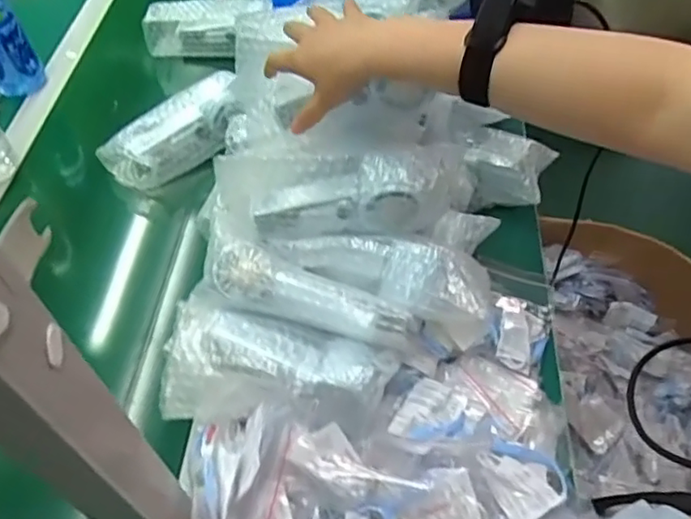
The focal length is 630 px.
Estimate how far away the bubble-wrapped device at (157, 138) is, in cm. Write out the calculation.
Endpoints: (99, 160), (235, 76)
Physical size: about 19.8 cm
Apparent size = sqrt((235 - 99)^2 + (160 - 76)^2) = 160 px
Depth = focal length * physical size / apparent size = 630 * 19.8 / 160 = 78.0 cm
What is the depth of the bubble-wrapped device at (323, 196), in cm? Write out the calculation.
Endpoints: (219, 195), (457, 187)
Physical size: about 20.6 cm
Apparent size = sqrt((457 - 219)^2 + (195 - 187)^2) = 238 px
Depth = focal length * physical size / apparent size = 630 * 20.6 / 238 = 54.5 cm
